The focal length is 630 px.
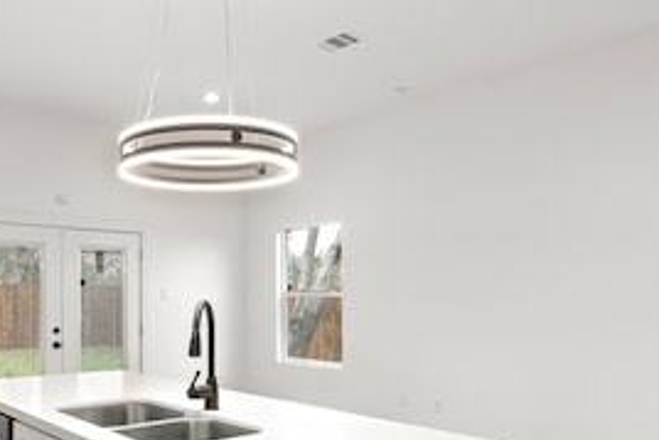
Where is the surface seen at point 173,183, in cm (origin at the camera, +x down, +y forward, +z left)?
(-15, 247, 64)

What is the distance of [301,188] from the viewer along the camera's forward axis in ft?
21.8

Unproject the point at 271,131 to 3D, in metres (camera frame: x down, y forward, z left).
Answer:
(-0.27, 2.07, 0.21)

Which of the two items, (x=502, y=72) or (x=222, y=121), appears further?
(x=502, y=72)

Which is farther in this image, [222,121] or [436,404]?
[436,404]

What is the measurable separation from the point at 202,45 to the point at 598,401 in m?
3.58

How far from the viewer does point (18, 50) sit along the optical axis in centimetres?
408

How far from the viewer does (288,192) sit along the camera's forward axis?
266 inches

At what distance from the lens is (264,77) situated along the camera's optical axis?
198 inches

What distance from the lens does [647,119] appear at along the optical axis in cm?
468

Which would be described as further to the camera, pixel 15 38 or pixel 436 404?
pixel 436 404

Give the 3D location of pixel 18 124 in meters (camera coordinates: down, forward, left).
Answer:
(-0.85, 5.15, 2.72)

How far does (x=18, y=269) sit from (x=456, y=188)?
12.3 feet

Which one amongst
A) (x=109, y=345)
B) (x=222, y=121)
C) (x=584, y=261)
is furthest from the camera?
(x=109, y=345)

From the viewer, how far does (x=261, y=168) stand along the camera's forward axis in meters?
2.48

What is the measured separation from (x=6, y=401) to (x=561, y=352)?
12.8 feet

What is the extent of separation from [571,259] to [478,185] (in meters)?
0.91

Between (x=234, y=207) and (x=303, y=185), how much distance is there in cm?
95

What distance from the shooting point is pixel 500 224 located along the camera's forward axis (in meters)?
5.22

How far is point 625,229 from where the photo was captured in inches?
184

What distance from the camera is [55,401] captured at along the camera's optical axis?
2.20m

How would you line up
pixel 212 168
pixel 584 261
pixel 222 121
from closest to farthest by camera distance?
pixel 222 121 < pixel 212 168 < pixel 584 261

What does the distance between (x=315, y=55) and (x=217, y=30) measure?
801 millimetres
